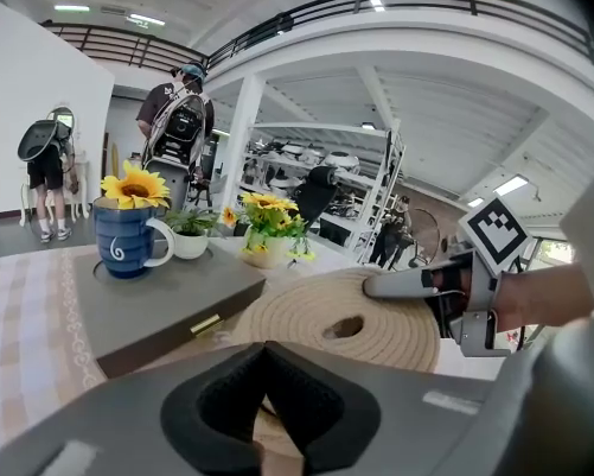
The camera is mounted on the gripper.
[INFO] the blue mug depth value: 141 mm
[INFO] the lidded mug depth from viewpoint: Not in this picture
[INFO] depth reading for pixel <291, 159>: 2027 mm
[INFO] camera range to pixel <292, 227>: 389 mm
